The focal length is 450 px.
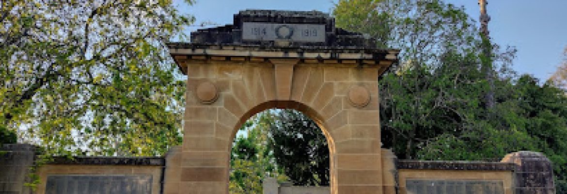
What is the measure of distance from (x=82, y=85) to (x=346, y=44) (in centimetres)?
611

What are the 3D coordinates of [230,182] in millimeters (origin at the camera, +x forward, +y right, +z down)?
(21891, -2609, 4181)

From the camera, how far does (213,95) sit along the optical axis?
8305 mm

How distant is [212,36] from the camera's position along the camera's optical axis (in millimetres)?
8602

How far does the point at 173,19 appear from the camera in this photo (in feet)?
41.9

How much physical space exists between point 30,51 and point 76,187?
3524 millimetres

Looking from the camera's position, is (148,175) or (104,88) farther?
(104,88)

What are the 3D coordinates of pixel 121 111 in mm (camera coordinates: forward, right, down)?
(10523, -3831, 349)

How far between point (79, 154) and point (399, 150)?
12.8 meters

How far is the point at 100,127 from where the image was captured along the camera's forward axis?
1032cm

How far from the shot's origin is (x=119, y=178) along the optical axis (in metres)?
8.12

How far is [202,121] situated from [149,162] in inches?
48.3

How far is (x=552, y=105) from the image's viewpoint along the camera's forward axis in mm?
20391

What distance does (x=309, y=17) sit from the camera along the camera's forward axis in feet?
28.7

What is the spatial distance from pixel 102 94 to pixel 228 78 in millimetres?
3218

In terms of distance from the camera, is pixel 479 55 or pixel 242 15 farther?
pixel 479 55

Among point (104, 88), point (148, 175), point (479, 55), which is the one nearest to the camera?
point (148, 175)

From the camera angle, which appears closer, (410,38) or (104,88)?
(104,88)

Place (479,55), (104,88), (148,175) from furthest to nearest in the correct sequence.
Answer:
(479,55), (104,88), (148,175)

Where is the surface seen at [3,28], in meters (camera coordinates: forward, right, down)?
(9.60, -6.04, -1.48)

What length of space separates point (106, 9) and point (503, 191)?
1010 centimetres

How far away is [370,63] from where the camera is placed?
858 centimetres

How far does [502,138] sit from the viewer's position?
15.0m
